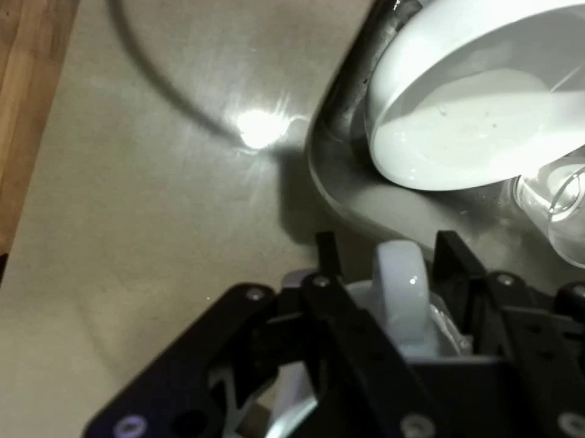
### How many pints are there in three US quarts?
There are six US pints in three US quarts.

### How far is the spot at x=494, y=323 from me, looking through this camera (millimeters)? Use a full sentence.
The distance between the lens and the spot at x=494, y=323 is 109 mm.

### What distance is the spot at x=149, y=191 from the camera at (millimeters)? Use a full sentence.
By my estimate, the spot at x=149, y=191 is 188 mm from the camera.

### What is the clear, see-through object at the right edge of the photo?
It looks like a drinking glass.

### Compare the depth of the spot at x=465, y=132 and the spot at x=145, y=117. Which is farther? Use a full sentence.
Of the pair the spot at x=465, y=132 and the spot at x=145, y=117, the one farther out is the spot at x=465, y=132.

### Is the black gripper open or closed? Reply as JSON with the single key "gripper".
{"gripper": "open"}

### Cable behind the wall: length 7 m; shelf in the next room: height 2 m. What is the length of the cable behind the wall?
7 m

### Which of the spot at x=128, y=353 and the tilted white bowl at x=503, y=109 is the camera farther from? Use a full sentence.
Of the two, the spot at x=128, y=353 and the tilted white bowl at x=503, y=109, the farther is the tilted white bowl at x=503, y=109.

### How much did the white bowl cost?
Can't tell from the photo.

